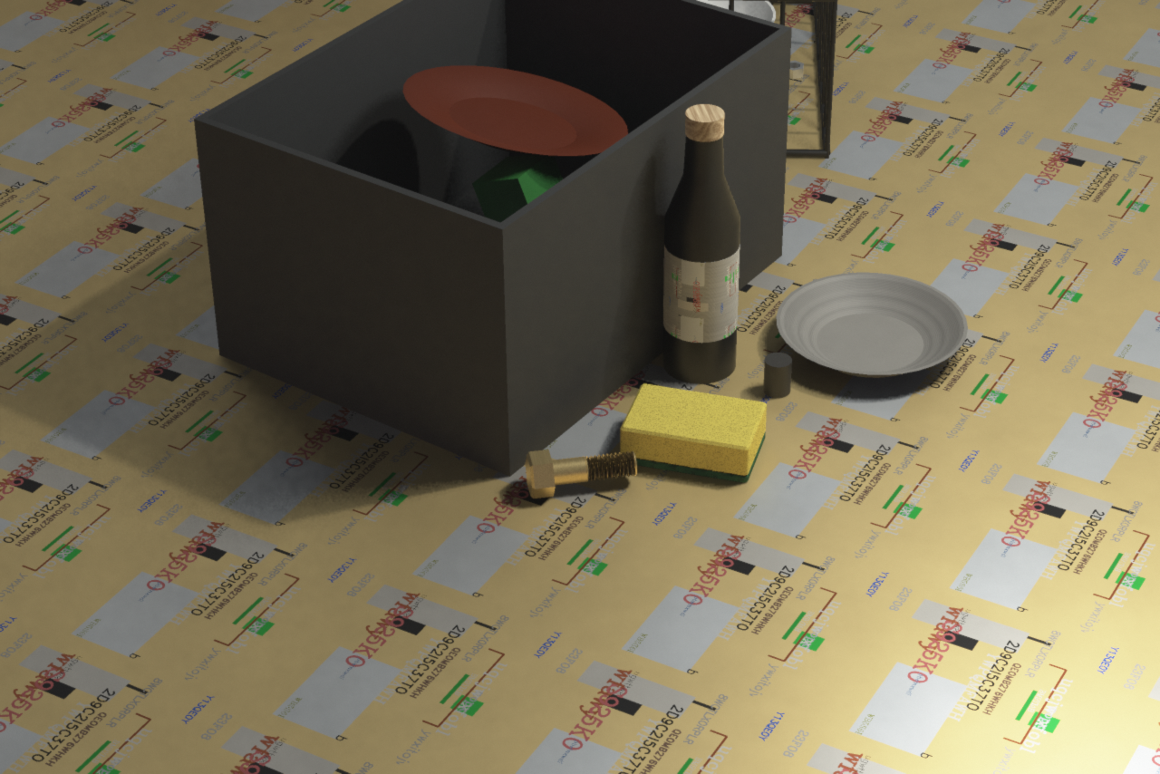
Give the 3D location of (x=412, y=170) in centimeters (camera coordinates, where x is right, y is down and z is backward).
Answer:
(-14.7, -19.1, -216.9)

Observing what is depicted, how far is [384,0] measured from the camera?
260.0 cm

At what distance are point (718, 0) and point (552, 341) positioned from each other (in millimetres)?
754

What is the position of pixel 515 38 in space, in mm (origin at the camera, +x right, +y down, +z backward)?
(-58, -314, -2216)

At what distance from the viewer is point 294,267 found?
1925 mm

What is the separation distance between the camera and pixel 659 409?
6.254 ft

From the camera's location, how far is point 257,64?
2.478 metres

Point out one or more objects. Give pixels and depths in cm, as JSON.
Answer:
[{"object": "bottle", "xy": [701, 258], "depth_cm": 192.8}, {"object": "cap", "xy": [778, 374], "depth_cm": 196.4}]

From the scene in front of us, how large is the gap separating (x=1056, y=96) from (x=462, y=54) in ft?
2.018

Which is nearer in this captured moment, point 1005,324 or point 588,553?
point 588,553

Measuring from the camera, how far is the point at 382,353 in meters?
1.912

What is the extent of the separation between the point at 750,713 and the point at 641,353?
0.426 meters

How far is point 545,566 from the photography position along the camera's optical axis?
5.900ft

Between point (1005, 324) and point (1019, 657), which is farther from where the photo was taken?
point (1005, 324)

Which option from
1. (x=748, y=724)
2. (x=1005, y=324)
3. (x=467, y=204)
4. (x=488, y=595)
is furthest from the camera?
(x=467, y=204)

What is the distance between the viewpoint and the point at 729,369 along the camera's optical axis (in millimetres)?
2001

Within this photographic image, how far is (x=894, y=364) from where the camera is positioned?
2008 mm

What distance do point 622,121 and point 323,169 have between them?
32.1 centimetres
